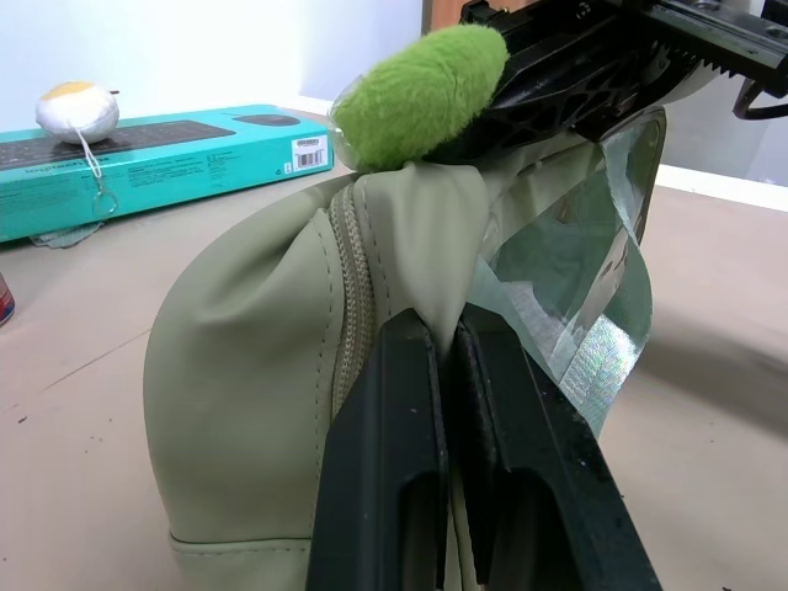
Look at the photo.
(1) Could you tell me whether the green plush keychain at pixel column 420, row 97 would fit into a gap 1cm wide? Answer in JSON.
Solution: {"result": false}
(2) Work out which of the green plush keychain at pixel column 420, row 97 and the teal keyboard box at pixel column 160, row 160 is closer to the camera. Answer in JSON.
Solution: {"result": "green plush keychain"}
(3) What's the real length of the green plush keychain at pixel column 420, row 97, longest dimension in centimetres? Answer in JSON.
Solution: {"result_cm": 4.5}
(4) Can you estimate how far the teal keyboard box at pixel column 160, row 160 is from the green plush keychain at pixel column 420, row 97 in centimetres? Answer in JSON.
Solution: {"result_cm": 35.5}
